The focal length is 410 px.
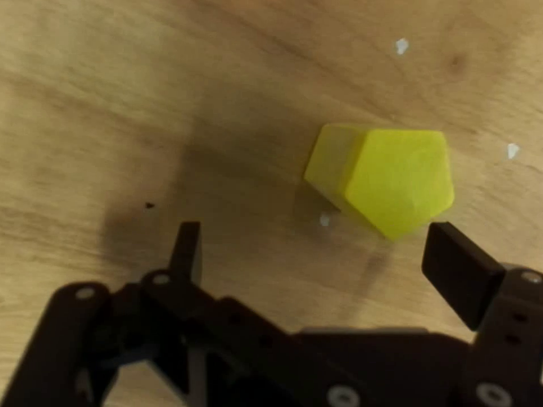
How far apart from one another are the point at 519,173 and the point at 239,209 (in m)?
0.134

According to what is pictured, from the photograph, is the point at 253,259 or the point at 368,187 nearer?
the point at 368,187

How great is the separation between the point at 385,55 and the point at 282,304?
4.59 inches

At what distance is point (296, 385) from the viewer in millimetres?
71

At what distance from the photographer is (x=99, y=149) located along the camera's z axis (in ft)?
0.515

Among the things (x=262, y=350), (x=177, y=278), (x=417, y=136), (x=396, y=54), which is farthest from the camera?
(x=396, y=54)

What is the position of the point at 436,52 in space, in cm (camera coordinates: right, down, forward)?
(7.0, -6.4, 18.2)

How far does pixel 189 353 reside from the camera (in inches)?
3.76

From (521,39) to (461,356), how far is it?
159 mm

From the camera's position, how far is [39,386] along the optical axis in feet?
0.245

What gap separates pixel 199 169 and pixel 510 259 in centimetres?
15.9

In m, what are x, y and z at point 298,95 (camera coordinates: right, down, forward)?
(0.011, -0.044, 0.172)

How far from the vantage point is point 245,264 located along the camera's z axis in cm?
18.1

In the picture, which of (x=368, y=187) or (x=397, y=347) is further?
(x=368, y=187)

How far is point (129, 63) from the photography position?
0.154 m

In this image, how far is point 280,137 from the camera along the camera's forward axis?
173mm

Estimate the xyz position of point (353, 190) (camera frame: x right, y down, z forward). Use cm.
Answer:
(2.6, -0.4, 13.6)

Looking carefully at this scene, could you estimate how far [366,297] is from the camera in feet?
0.653

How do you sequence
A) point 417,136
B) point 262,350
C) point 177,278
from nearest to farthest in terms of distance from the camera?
point 262,350, point 177,278, point 417,136

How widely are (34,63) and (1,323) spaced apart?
0.104 metres

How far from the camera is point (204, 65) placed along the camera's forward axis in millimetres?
160

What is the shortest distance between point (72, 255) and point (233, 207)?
0.068 meters

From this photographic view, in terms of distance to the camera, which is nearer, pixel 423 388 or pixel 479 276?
pixel 423 388
